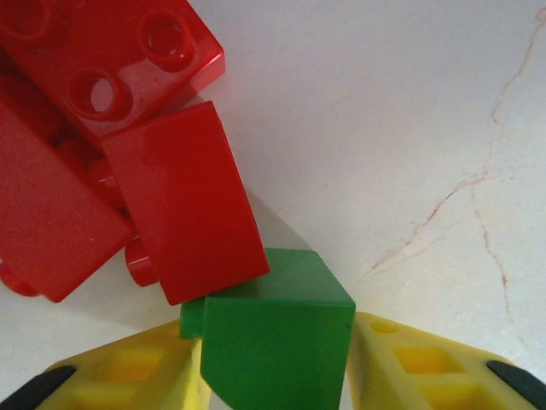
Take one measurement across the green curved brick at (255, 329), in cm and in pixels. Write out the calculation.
Actual span ≈ 3.2 cm
Endpoints: (180, 329), (351, 329)
Span in the image = 351 − 180 = 171 px
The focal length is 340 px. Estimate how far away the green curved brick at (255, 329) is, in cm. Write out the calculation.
Depth = focal length × actual span ÷ span in the image = 340 × 3.2 ÷ 171 = 6.4 cm
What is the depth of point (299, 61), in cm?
8.4
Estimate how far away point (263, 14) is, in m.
0.081
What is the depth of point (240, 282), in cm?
6.0
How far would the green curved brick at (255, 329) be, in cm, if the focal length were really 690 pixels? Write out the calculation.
Depth = focal length × actual span ÷ span in the image = 690 × 3.2 ÷ 171 = 12.9 cm
